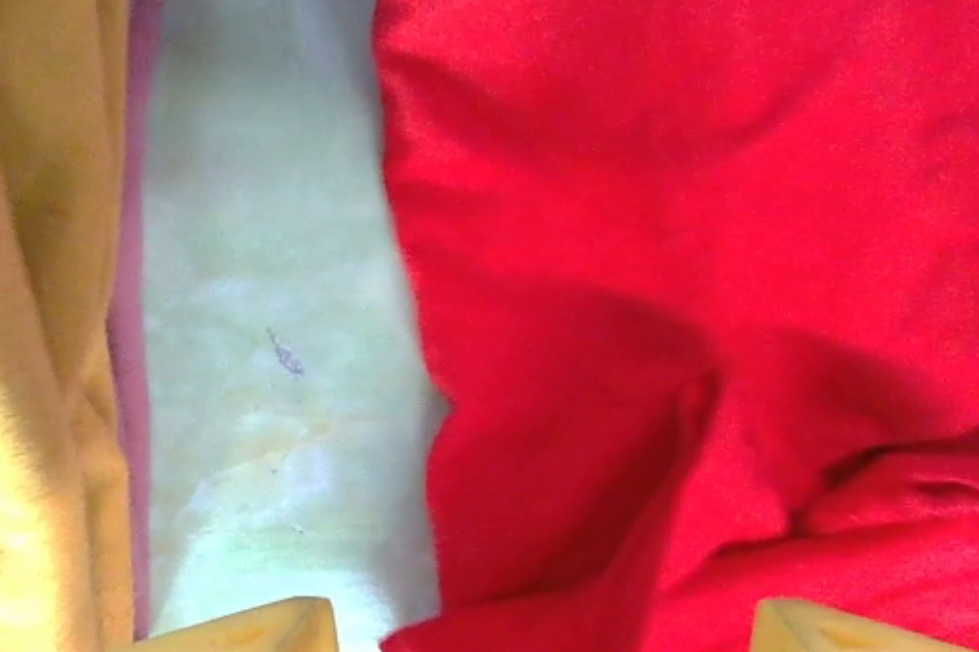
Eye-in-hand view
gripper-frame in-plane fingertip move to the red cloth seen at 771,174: Right: 0.054 m, up: 0.021 m.
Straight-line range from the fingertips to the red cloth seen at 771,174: 0.127 m.
